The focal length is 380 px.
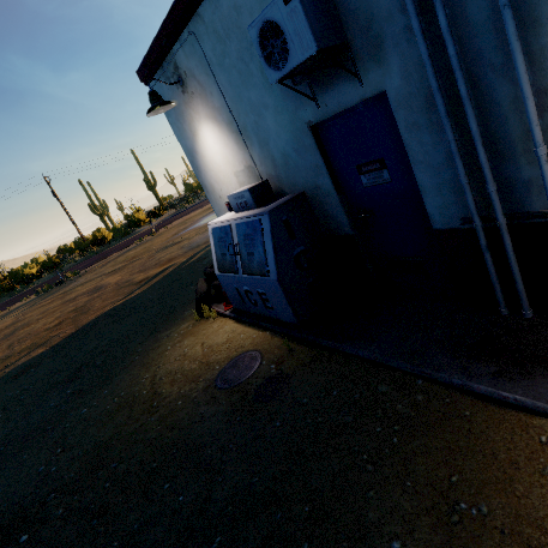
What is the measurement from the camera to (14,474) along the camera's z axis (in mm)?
5632

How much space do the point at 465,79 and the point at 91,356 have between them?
8.91 m

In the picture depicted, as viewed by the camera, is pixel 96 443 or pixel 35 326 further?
pixel 35 326

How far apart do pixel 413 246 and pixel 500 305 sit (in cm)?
107

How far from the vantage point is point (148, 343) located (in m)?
7.81

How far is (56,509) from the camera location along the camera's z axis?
4.40 m

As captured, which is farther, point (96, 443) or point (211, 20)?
point (96, 443)

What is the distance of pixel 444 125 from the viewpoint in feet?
9.26

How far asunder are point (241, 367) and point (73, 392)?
4.23 m

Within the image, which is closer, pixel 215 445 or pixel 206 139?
pixel 215 445

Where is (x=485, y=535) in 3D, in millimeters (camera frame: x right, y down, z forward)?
(1135, 1393, 2026)

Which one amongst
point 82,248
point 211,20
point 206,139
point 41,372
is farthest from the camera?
point 82,248

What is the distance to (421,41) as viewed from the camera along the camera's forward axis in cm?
263

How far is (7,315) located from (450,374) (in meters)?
25.3

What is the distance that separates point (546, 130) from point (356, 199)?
2.11m

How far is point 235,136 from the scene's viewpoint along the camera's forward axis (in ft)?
18.0

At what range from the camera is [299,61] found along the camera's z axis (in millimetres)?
3256

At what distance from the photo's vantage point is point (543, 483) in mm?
2064

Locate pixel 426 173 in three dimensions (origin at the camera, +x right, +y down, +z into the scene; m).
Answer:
(1.39, -0.92, 3.32)

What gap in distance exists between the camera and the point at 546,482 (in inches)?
81.2

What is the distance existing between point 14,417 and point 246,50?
25.2ft

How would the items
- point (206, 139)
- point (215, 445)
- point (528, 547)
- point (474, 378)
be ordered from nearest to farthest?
point (528, 547) < point (474, 378) < point (215, 445) < point (206, 139)

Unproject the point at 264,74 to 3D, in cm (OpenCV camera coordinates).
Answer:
(-10, -230, 433)
